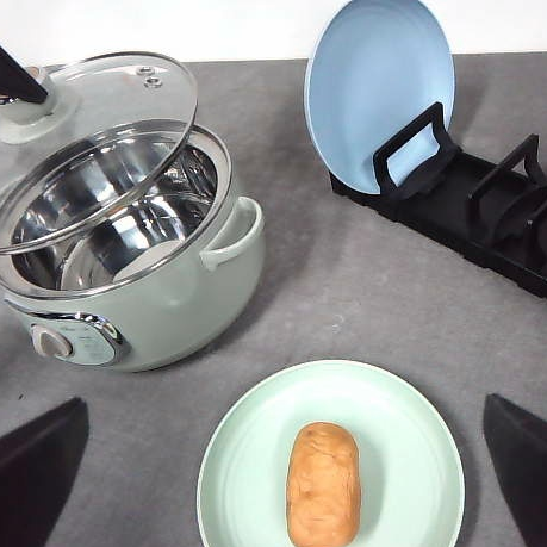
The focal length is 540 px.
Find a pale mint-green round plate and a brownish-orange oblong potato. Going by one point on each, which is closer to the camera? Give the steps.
Pale mint-green round plate: at (253, 478), depth: about 43.4 cm
Brownish-orange oblong potato: at (323, 486), depth: about 37.2 cm
Comparison: 37.2 < 43.4
Answer: brownish-orange oblong potato
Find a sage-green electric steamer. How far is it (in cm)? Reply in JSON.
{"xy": [150, 310], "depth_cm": 45.3}
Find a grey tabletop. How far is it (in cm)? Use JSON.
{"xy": [371, 299], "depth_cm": 53.0}
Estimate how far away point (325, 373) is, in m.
0.47
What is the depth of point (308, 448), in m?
0.39
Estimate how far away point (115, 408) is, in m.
0.52
